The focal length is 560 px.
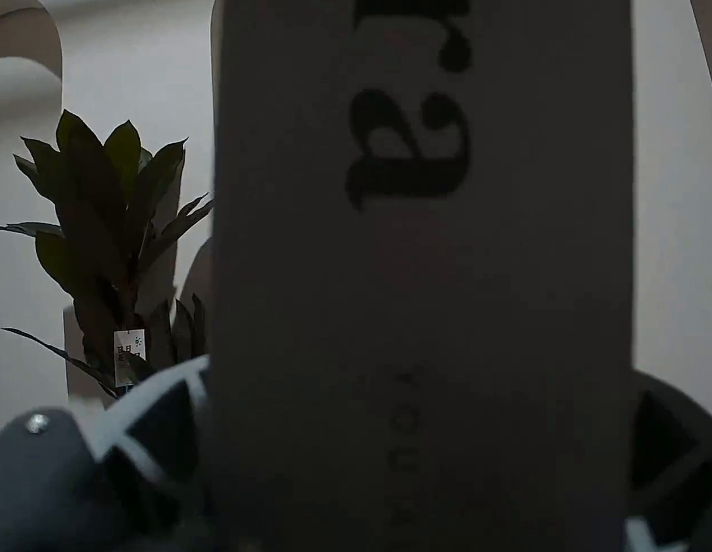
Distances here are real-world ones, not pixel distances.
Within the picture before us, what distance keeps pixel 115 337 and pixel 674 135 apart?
4.616 feet

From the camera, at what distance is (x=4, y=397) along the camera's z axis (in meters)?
1.830

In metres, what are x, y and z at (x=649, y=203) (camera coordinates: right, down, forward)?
(0.697, -0.157, 1.231)

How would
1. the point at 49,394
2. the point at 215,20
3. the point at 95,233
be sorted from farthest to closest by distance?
the point at 49,394
the point at 215,20
the point at 95,233

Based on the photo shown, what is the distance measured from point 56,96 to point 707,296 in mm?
2057

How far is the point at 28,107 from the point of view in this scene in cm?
183.9

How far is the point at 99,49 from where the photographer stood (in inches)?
61.20

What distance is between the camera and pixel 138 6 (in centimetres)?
153.0

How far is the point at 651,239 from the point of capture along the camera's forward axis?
122.9 centimetres

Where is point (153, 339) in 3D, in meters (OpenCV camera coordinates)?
(-0.496, 0.162, 1.393)

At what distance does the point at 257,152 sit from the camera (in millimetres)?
60

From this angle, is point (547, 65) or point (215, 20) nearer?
point (547, 65)

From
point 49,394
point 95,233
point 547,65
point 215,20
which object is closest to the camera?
point 547,65

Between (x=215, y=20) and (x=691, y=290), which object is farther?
(x=215, y=20)

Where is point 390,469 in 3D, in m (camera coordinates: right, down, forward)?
(0.004, 0.022, 0.064)

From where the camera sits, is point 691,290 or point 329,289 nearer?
point 329,289

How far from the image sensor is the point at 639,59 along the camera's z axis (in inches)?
48.65

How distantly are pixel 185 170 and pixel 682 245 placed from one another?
4.196ft

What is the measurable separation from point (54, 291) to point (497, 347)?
198.4cm

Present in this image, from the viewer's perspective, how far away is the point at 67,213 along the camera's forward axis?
46.49 inches

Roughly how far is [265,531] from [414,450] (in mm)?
20

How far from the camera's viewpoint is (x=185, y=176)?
1.482m

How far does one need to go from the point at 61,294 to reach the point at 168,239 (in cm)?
70.0
